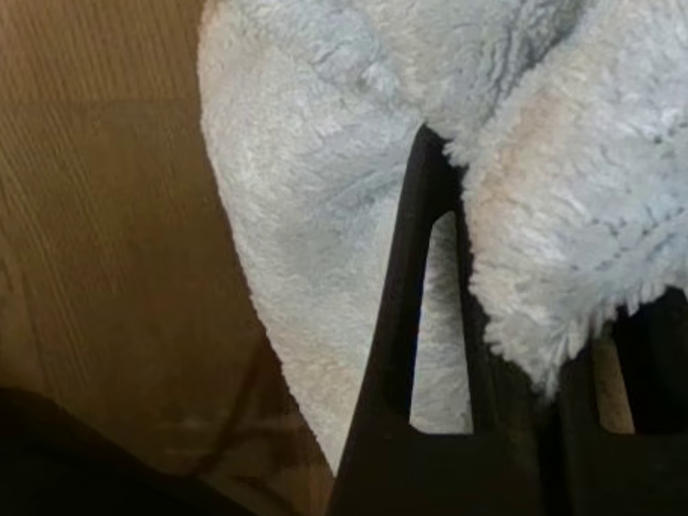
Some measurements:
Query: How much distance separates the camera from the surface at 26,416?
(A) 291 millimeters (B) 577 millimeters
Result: B
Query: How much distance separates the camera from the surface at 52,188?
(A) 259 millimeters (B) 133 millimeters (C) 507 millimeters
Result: C
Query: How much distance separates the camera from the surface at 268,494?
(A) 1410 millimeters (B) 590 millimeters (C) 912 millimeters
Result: B
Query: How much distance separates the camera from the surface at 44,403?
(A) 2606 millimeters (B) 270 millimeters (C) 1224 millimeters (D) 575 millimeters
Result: D
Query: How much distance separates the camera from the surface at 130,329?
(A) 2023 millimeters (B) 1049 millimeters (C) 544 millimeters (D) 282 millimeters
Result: C
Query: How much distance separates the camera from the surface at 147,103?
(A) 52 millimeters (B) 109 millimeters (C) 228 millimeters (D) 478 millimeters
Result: D
